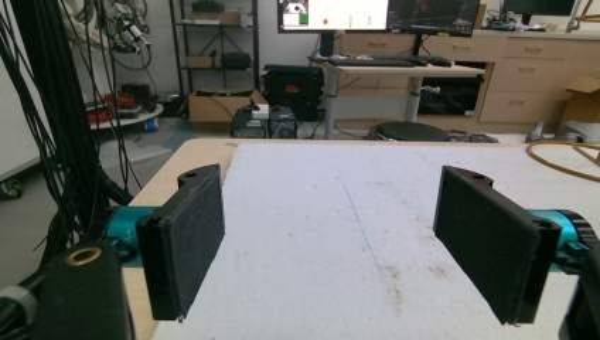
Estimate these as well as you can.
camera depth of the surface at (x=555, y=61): 2.61 metres
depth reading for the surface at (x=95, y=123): 2.24 metres
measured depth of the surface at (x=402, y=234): 0.26 metres
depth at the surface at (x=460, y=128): 2.84 metres
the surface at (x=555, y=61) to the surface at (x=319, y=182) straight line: 3.27 metres
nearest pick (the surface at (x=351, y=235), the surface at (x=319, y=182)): The surface at (x=351, y=235)
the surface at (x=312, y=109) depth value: 2.76 metres
